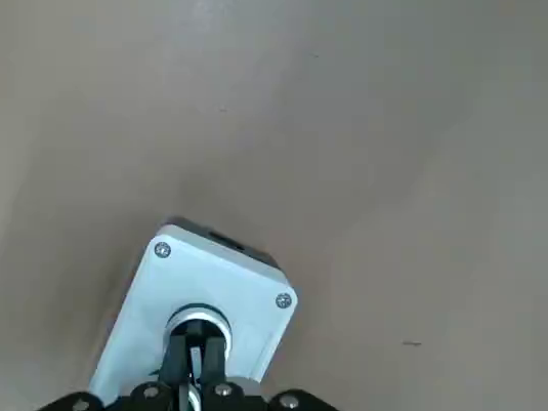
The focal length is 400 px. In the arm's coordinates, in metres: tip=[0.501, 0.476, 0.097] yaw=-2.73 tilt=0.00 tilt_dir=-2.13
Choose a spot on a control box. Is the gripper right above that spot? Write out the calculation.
Control box: pixel (241, 293)
Where the gripper would land: (207, 290)
Gap right in the picture ≈ 0.018 m
Gap up in the picture ≈ 0.018 m
Picture right, in the arm's axes = (cos(yaw), sin(yaw)) = (cos(-2.73), sin(-2.73)) = (-0.916, -0.400)
Picture up, in the arm's axes = (-sin(yaw), cos(yaw)) = (0.400, -0.916)
Move = gap right × picture right + gap up × picture up = 0.018 × (-0.916, -0.400) + 0.018 × (0.400, -0.916) = (-0.009, -0.024) m
Target = tip + move = (0.501, 0.476) + (-0.009, -0.024) = (0.492, 0.452) m
Distance to move = √((-0.009)² + (-0.024)²) = 0.026 m
Lined up (within 0.02 m)? 0.026 ≥ 0.02, so no
